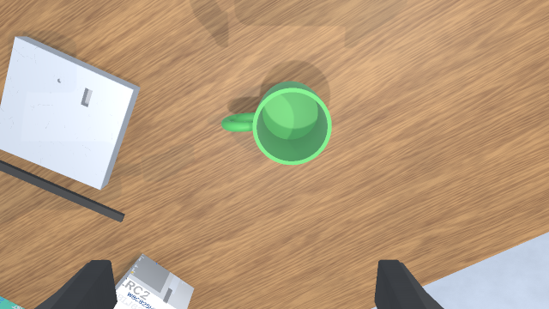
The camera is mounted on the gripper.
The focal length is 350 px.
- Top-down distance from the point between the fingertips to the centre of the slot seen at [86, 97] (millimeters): 199
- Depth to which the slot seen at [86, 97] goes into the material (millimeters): 8
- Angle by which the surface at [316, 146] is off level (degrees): 88
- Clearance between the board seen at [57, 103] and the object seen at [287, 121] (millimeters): 103
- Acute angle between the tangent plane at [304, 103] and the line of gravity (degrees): 90
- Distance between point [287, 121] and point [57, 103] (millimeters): 254
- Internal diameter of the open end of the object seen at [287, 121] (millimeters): 67
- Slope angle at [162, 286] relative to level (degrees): 90
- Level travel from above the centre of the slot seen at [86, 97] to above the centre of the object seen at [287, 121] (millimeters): 222
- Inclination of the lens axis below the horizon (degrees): 72
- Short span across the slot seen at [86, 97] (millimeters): 8
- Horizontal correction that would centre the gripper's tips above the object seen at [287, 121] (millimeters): 24
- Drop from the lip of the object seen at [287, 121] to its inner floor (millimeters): 70
